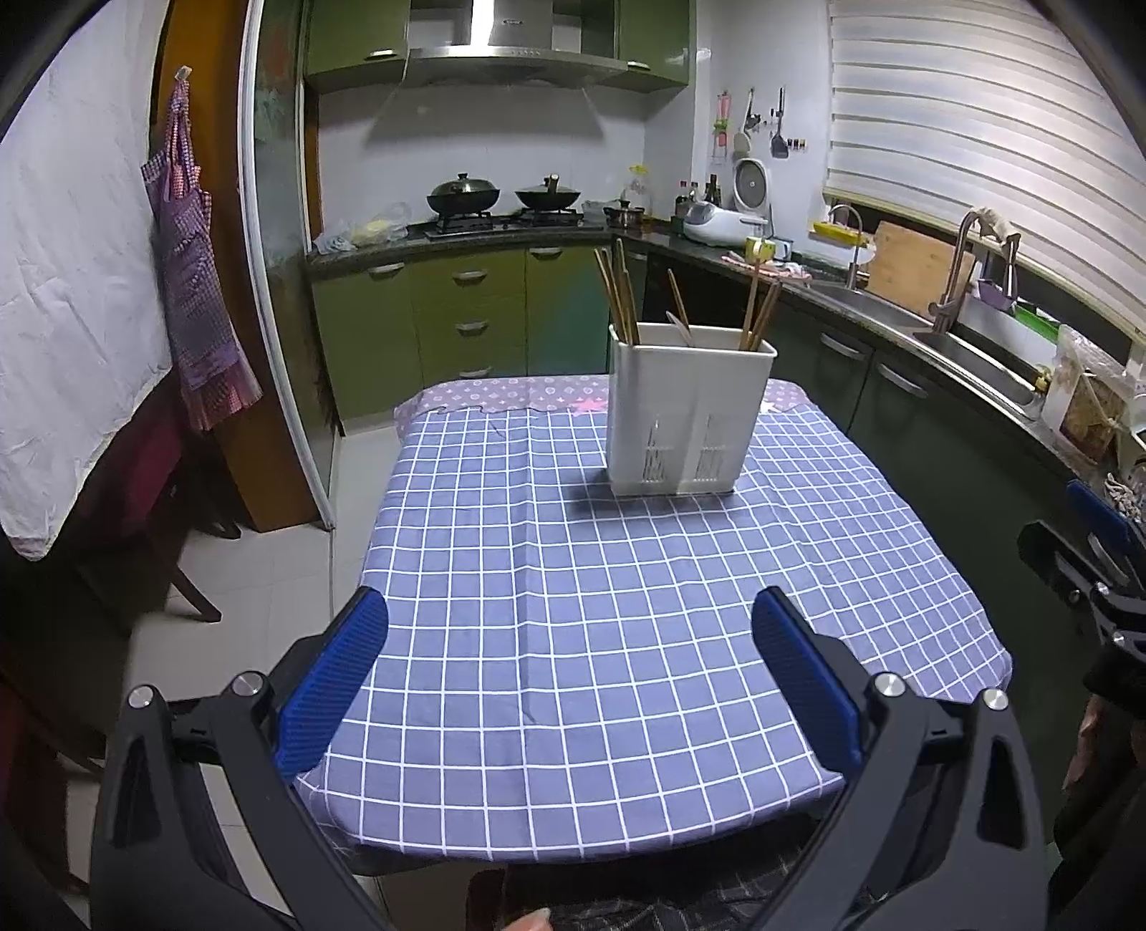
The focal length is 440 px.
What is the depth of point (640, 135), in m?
1.94
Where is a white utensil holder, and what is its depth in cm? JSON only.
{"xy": [682, 409], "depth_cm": 37.3}
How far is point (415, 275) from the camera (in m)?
1.54
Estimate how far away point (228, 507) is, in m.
1.28
